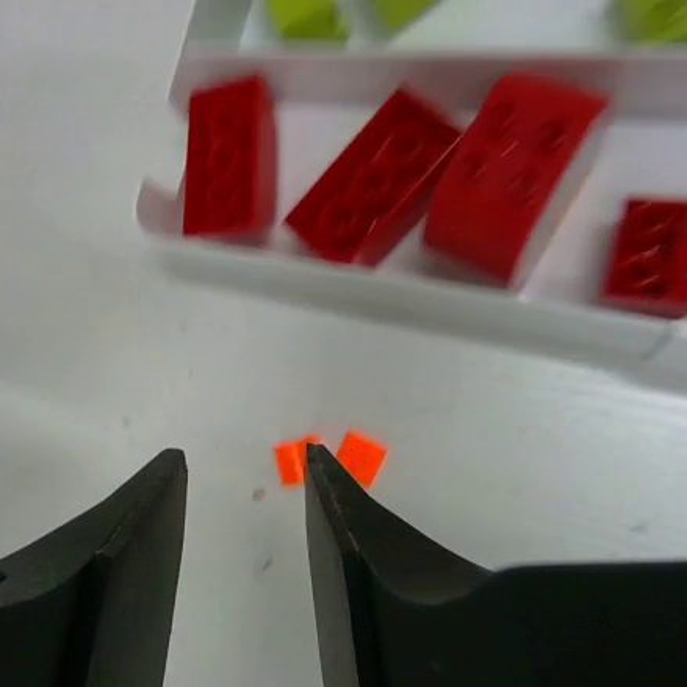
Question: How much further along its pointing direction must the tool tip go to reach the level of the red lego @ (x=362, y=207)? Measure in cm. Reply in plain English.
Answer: The axial distance from the jaws to the red lego @ (x=362, y=207) is 10.6 cm.

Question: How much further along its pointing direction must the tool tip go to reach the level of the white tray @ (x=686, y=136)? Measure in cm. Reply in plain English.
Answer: The axial distance from the jaws to the white tray @ (x=686, y=136) is 10.4 cm.

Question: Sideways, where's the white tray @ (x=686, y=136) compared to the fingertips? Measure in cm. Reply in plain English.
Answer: Measured left/right from the fingertips, the white tray @ (x=686, y=136) sits 14.1 cm right.

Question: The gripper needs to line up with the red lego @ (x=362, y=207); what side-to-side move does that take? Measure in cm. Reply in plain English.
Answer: In the left-right direction, the red lego @ (x=362, y=207) is displaced from the claw by 4.0 cm right.

